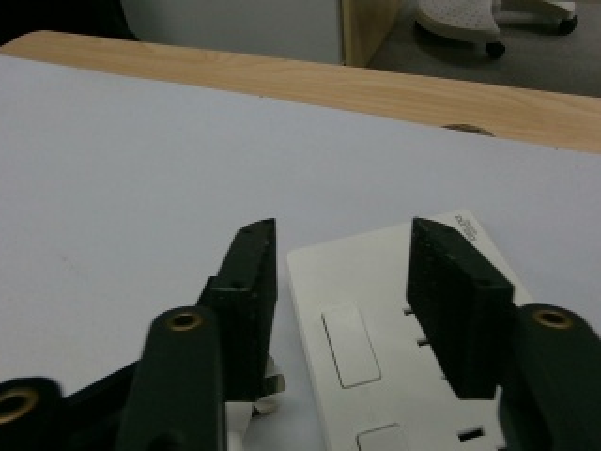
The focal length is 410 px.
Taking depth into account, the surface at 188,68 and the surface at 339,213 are 26.6 centimetres apart.
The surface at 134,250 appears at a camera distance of 21.9 centimetres.
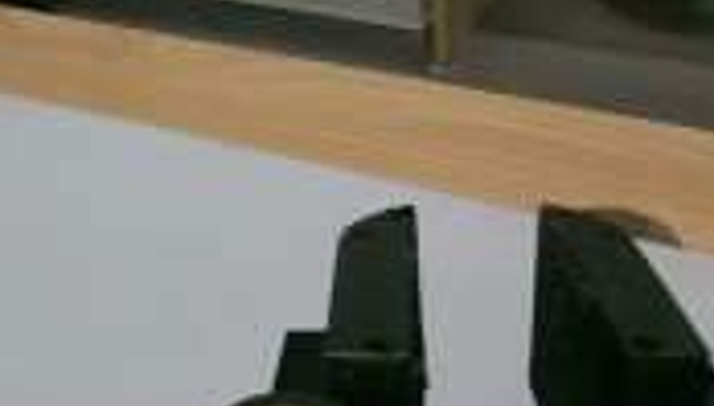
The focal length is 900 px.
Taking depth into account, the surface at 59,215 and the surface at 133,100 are 10.9 centimetres apart.
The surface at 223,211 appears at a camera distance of 31.6 centimetres.
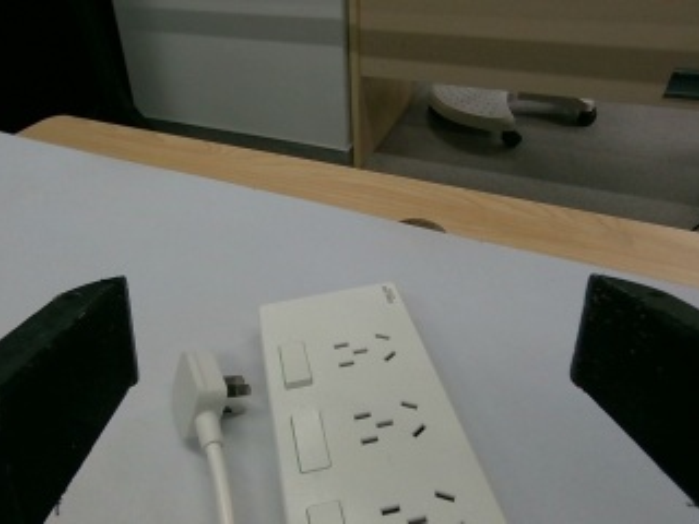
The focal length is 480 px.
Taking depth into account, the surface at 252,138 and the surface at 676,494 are 164.6 centimetres apart.
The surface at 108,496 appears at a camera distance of 21.9 centimetres.
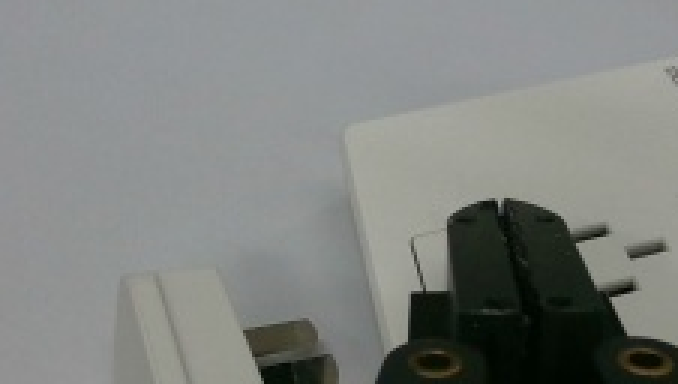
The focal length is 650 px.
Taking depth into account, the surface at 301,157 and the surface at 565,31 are 8.9 centimetres apart.
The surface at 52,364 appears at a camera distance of 14.9 centimetres.
